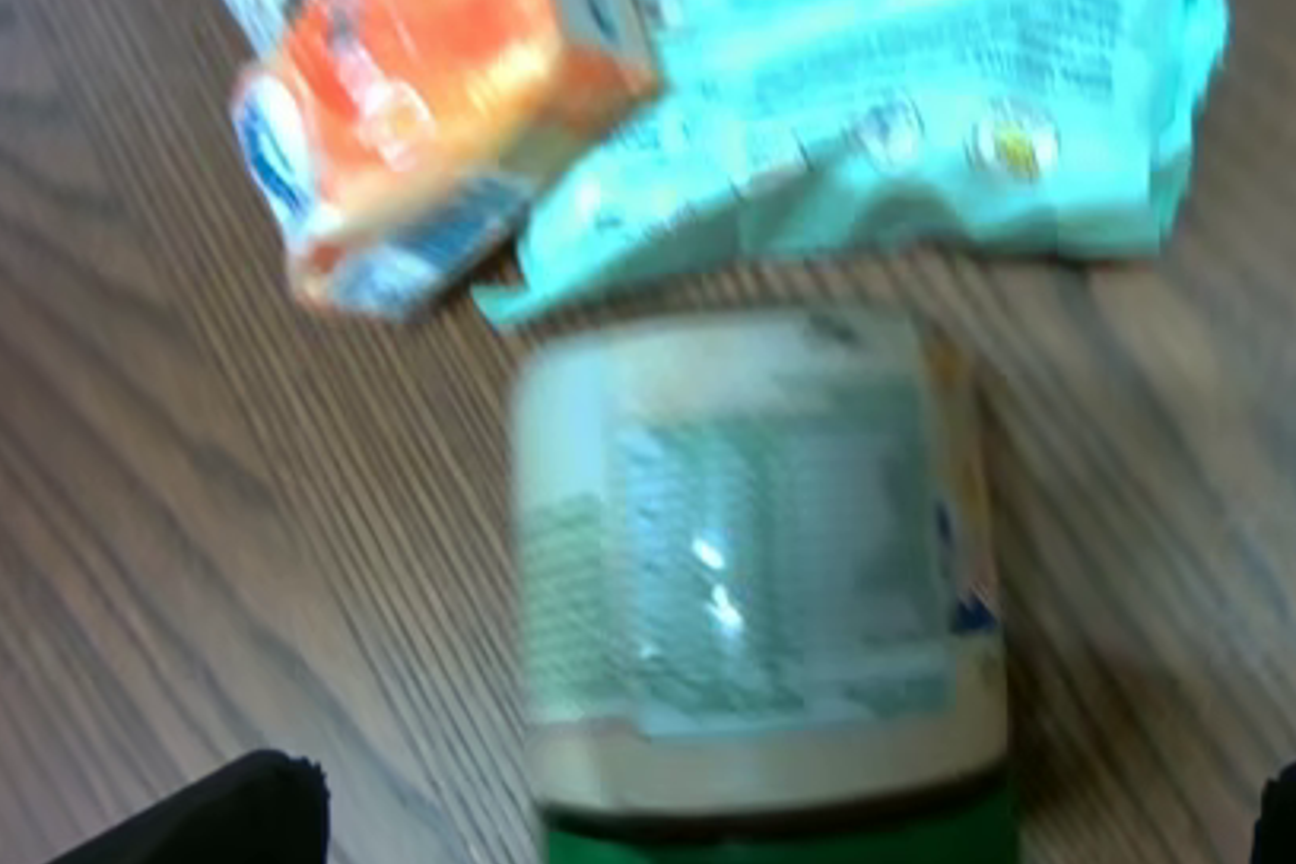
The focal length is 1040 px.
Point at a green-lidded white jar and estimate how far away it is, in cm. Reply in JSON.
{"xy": [751, 487], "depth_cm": 11.7}
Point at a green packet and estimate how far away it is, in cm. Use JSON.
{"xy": [941, 27], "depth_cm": 15.1}
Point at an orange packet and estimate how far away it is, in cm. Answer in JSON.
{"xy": [455, 71], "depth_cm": 15.5}
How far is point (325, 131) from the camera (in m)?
0.167
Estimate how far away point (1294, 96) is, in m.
0.170
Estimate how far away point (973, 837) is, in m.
0.123
